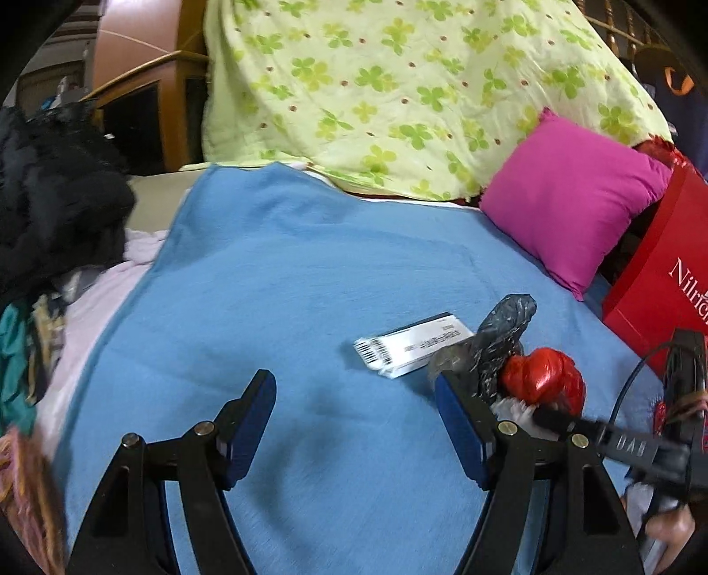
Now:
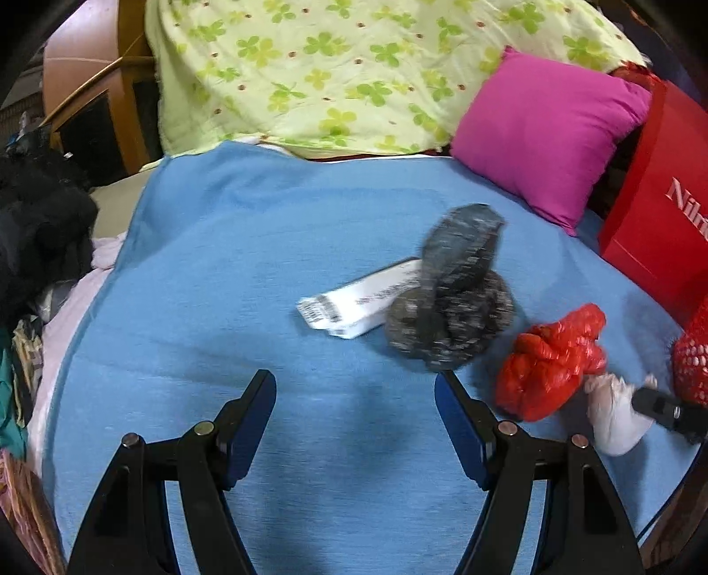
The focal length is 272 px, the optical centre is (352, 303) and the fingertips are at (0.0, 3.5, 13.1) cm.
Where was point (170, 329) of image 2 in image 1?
[209, 339]
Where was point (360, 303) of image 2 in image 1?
[407, 350]
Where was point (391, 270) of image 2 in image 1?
[432, 323]
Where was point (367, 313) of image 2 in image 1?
[411, 359]
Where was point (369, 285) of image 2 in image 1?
[414, 335]
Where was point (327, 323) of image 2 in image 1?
[380, 364]
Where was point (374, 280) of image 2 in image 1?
[418, 330]
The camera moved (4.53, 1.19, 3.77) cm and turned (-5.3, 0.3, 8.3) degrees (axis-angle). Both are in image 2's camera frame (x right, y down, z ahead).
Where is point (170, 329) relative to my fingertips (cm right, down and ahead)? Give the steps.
In image 1: (209, 339)
Lens distortion: too large to triangulate
Estimated depth ~ 22.8 cm
Right of the camera ~ -18.4 cm
Down from the camera ~ 2.7 cm
Offset = (right, down, depth) - fingertips = (-18.4, 2.7, 22.8) - (0.0, 3.5, 13.1) = (-18.4, -0.8, 9.7) cm
Between the fingers? no
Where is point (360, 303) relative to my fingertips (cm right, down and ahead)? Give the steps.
In image 1: (407, 350)
Lens distortion: small
Corrected for the turn = (407, 350) rotated by (5.3, -0.3, -8.3) degrees = (409, 316)
Shift in x = 409 - 360 = 49 px
Pixels from centre = 409 - 352 = 57 px
Depth = (focal length * move right - pixels from centre * move ahead) / shift = (272 * 4.53 - 57 * 3.77) / 49 = (1232.16 - 214.89) / 49 = 1017.27 / 49 = 20.8 cm
Right of the camera = (x - centre x) * depth / focal length = (360 - 352) * 20.8 / 272 = 0.6 cm
Down from the camera = (y - centre y) * depth / focal length = (303 - 303) * 20.8 / 272 = 0.0 cm
Offset = (right, down, depth) - fingertips = (0.6, 0.0, 20.8) - (0.0, 3.5, 13.1) = (0.6, -3.5, 7.7) cm
Between the fingers? no
